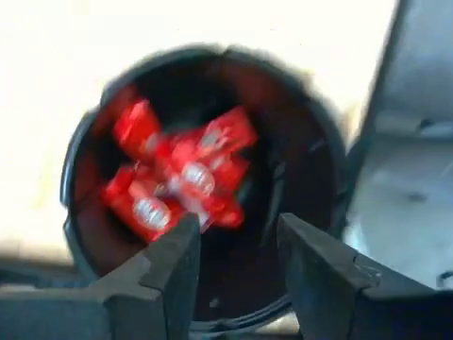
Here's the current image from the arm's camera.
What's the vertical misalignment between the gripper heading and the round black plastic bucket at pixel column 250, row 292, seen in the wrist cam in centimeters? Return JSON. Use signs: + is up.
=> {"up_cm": -9.6}
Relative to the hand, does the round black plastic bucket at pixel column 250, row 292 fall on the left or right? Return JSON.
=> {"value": "right"}
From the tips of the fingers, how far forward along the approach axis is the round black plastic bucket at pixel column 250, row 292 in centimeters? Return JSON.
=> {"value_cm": 7.6}
